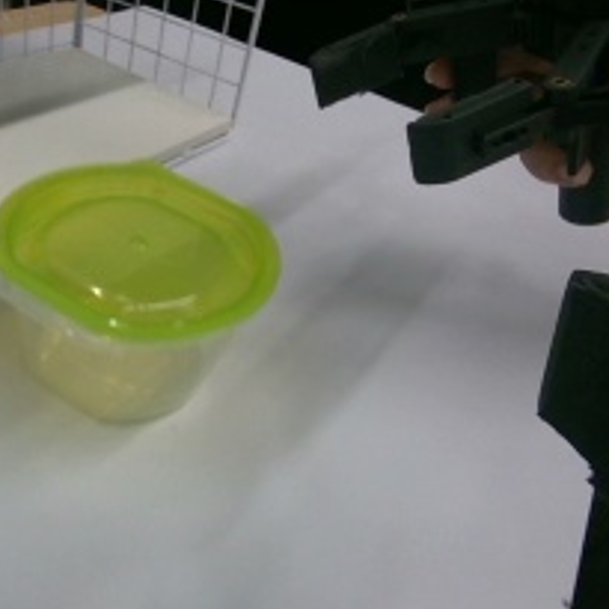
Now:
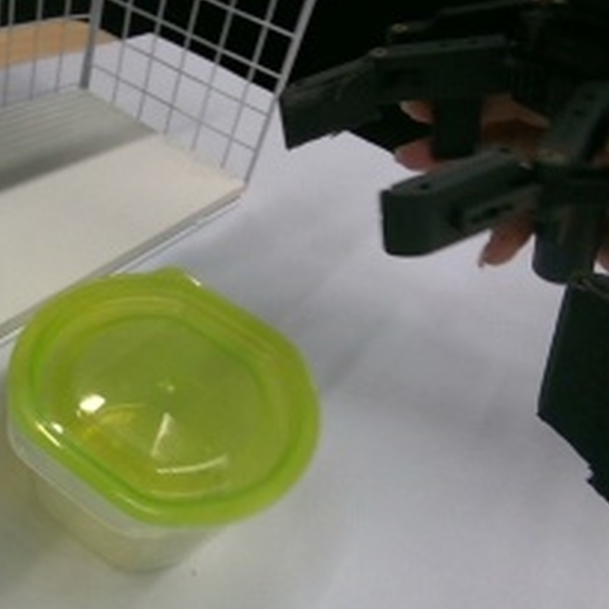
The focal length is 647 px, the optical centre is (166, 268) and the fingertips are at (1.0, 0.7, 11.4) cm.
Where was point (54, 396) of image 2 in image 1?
[33, 255]
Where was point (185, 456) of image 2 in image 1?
[157, 295]
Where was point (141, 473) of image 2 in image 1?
[116, 308]
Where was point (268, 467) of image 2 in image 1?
[233, 300]
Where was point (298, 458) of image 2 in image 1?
[260, 293]
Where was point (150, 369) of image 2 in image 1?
[124, 236]
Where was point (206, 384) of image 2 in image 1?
[177, 246]
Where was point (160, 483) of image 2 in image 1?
[134, 315]
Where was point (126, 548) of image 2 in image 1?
[106, 394]
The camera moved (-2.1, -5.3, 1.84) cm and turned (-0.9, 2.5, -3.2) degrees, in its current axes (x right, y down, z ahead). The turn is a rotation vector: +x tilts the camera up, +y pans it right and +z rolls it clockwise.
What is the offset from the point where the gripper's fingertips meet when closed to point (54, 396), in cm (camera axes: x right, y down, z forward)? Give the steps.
In image 1: (33, 255)
Lens distortion: small
Without the rotation = (33, 255) rotated by (0.9, -2.5, 3.2) degrees = (4, 236)
Shift in y = 236 − 396 = -160 px
Pixels from centre = 236 − 268 = -32 px
Depth = (focal length × move down − pixels from centre × move ahead) / shift = (647 × (-5.3) − (-32) × 1.84) / (-160) = (-3429.1 − (-58.88)) / (-160) = -3370.22 / (-160) = 21.1 cm
Right of the camera = (x − centre x) × depth / focal length = (54 − 166) × 21.1 / 647 = -3.7 cm
Down from the camera = (y − centre y) × depth / focal length = (396 − 268) × 21.1 / 647 = 4.2 cm
From the fingertips = (right, down, depth) − fingertips = (-3.7, 4.2, 21.1) − (1.0, 0.7, 11.4) = (-4.7, 3.5, 9.7) cm
Between the fingers? no
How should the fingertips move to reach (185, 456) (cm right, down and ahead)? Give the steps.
In image 1: (157, 295)
Lens distortion: small
Without the rotation = (157, 295) rotated by (0.9, -2.5, 3.2) degrees = (128, 284)
Shift in y = 284 − 456 = -172 px
Pixels from centre = 284 − 268 = 16 px
Depth = (focal length × move down − pixels from centre × move ahead) / shift = (647 × (-5.3) − 16 × 1.84) / (-172) = (-3429.1 − 29.44) / (-172) = -3458.54 / (-172) = 20.1 cm
Right of the camera = (x − centre x) × depth / focal length = (185 − 166) × 20.1 / 647 = 0.6 cm
Down from the camera = (y − centre y) × depth / focal length = (456 − 268) × 20.1 / 647 = 5.8 cm
From the fingertips = (right, down, depth) − fingertips = (0.6, 5.8, 20.1) − (1.0, 0.7, 11.4) = (-0.4, 5.1, 8.7) cm
Between the fingers? no
